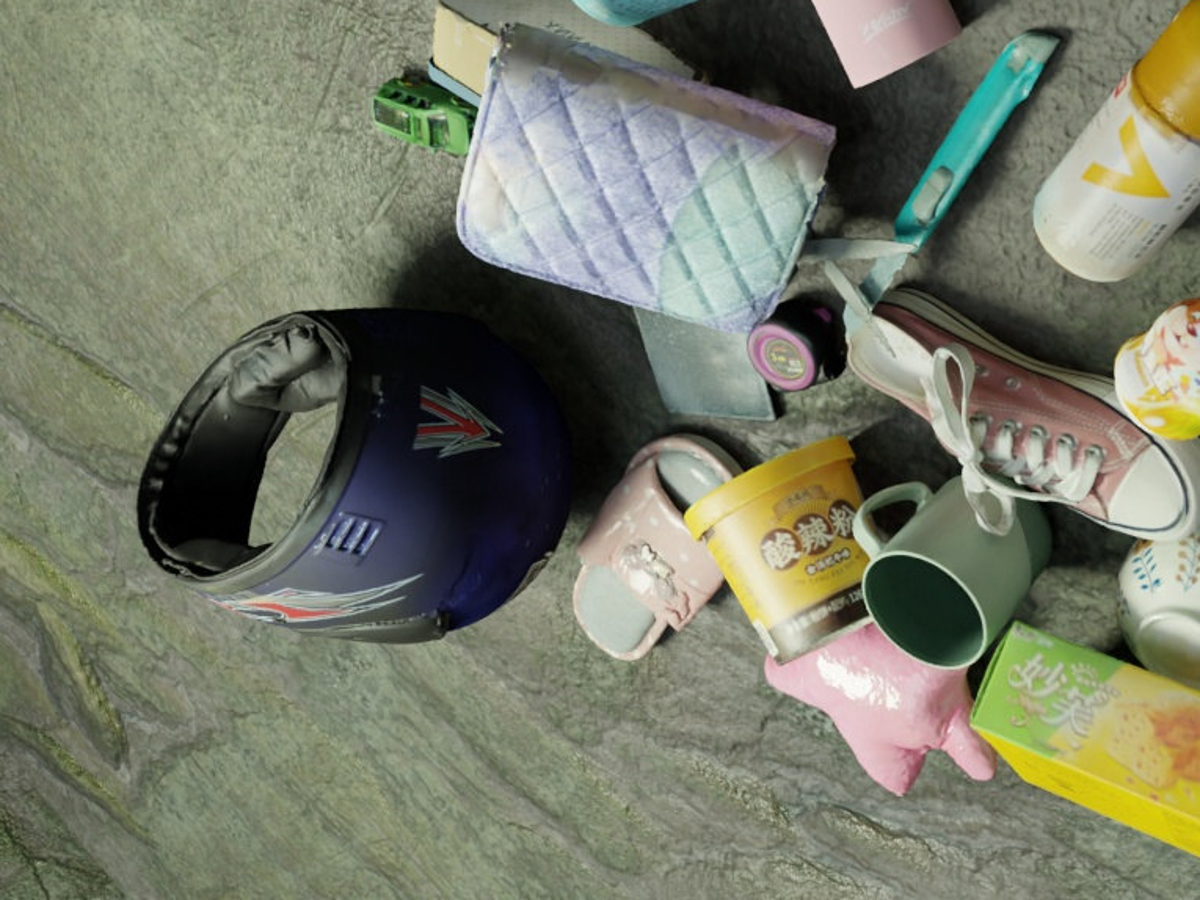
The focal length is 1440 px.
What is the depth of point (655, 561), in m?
1.075
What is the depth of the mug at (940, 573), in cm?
88.5
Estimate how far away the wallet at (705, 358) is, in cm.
98.8
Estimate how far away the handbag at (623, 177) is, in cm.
81.2
